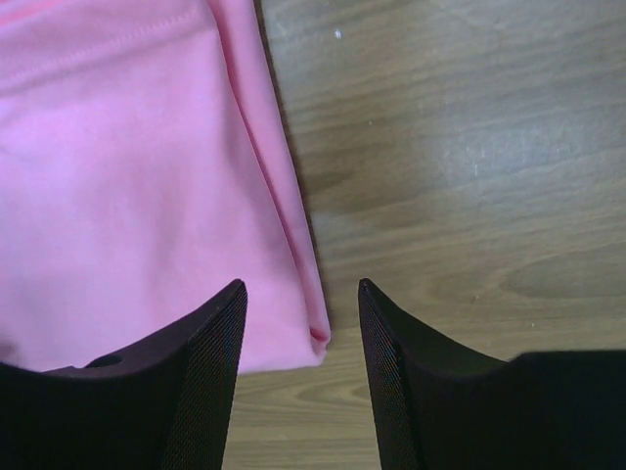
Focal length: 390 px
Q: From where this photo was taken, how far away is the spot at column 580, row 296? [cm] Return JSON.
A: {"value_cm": 17.6}
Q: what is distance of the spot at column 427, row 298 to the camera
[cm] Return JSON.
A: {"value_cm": 18.9}
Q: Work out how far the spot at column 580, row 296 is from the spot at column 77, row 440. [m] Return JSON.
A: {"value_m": 0.199}
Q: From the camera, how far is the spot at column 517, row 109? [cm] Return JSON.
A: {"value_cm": 14.2}
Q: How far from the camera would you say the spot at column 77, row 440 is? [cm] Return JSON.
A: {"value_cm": 5.1}
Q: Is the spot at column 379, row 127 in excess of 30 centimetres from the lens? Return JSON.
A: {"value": false}
